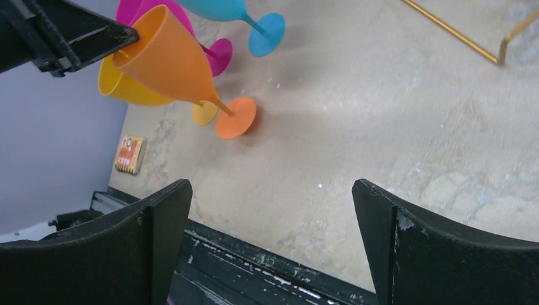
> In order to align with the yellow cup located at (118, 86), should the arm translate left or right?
left
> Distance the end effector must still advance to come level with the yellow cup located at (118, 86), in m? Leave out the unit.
0.211
